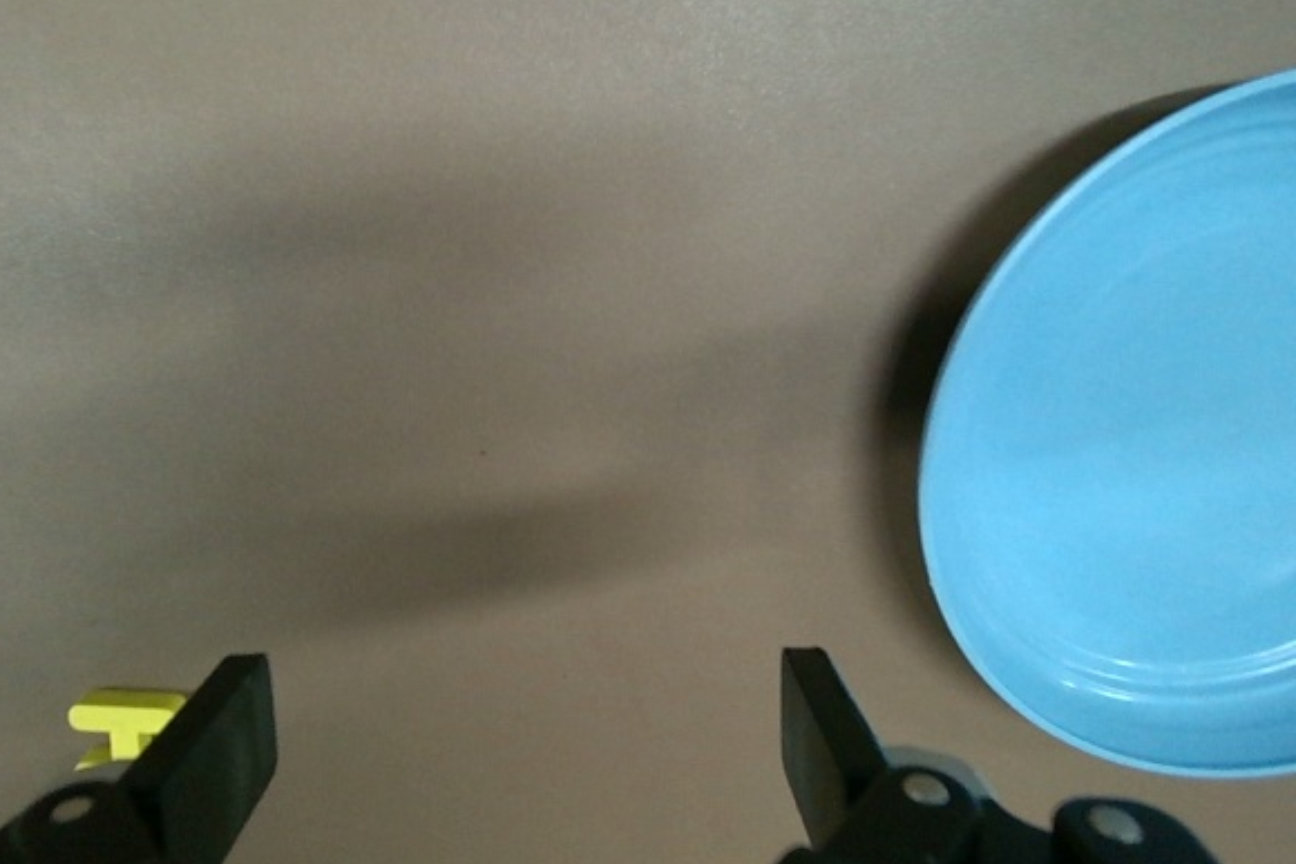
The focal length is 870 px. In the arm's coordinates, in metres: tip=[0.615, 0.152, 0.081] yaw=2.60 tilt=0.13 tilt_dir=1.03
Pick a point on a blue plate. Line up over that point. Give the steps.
Blue plate: pixel (1109, 472)
Where the gripper would land: (544, 482)
Error right in the image ~ 0.161 m
Error up in the image ~ 0.001 m
Image right, in the arm's axes = (cos(yaw), sin(yaw)) = (cos(2.60), sin(2.60)) = (-0.857, 0.516)
Image up, in the arm's axes = (-sin(yaw), cos(yaw)) = (-0.516, -0.857)
Move = error right * image right + error up * image up = 0.161 * (-0.857, 0.516) + 0.001 * (-0.516, -0.857) = (-0.138, 0.082) m
Target = tip + move = (0.615, 0.152) + (-0.138, 0.082) = (0.477, 0.234) m
Distance to move = sqrt((-0.138)**2 + 0.082**2) = 0.161 m
Lined up before moving (within 0.02 m)? 0.161 >= 0.02, so no
